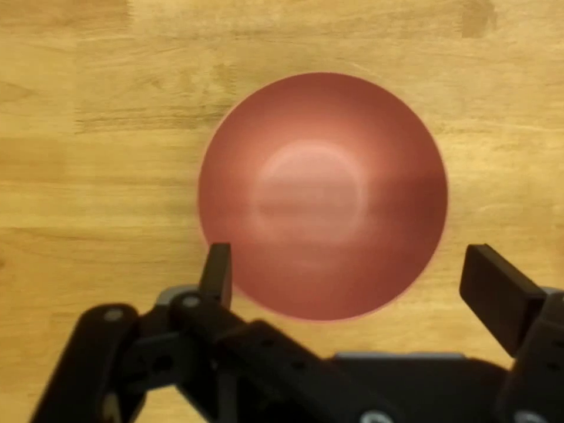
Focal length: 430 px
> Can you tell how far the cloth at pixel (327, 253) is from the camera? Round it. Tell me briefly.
I can't see the cloth here.
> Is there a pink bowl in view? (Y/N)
Y
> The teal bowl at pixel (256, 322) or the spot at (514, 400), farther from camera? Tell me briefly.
I can't answer that: there isn't a teal bowl in the photo.
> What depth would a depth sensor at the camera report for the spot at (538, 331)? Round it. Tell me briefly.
It's about 10 cm away.
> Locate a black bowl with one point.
I don't see a black bowl.
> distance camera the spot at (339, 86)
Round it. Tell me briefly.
About 31 cm.
